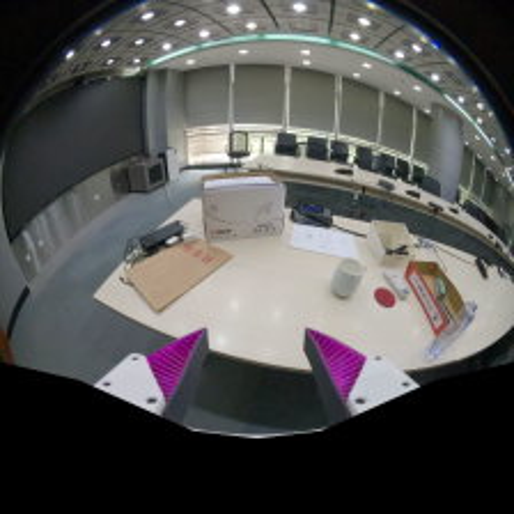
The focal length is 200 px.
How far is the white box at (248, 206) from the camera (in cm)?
76.8
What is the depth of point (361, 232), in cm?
91.2
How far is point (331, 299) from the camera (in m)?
0.577
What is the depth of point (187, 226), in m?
0.848
